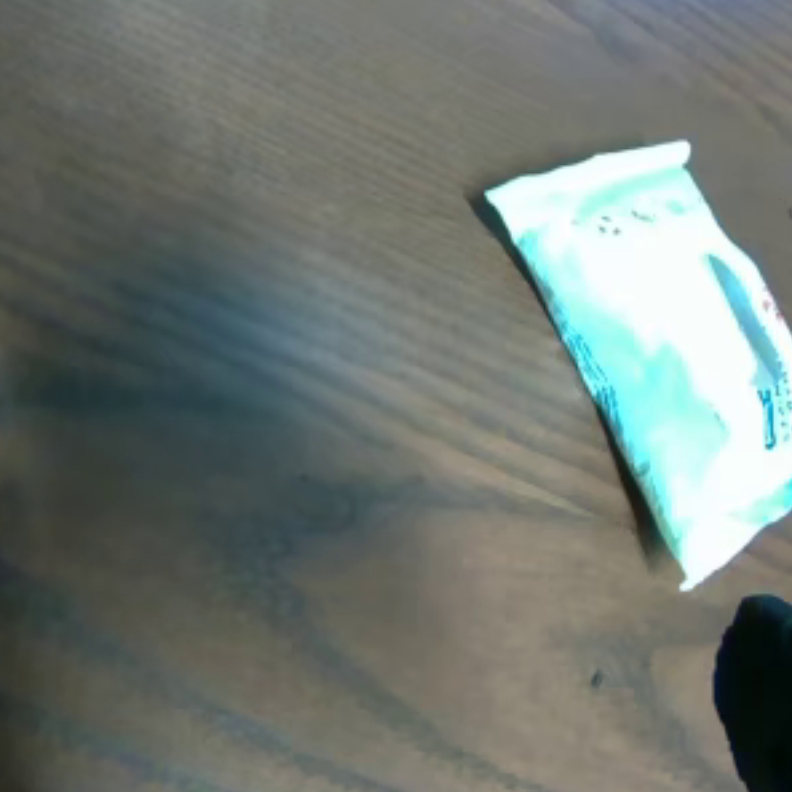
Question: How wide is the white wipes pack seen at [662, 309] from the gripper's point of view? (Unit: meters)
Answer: 0.060 m

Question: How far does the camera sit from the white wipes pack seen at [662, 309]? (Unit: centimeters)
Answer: 24.6 cm

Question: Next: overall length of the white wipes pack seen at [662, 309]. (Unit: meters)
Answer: 0.119 m

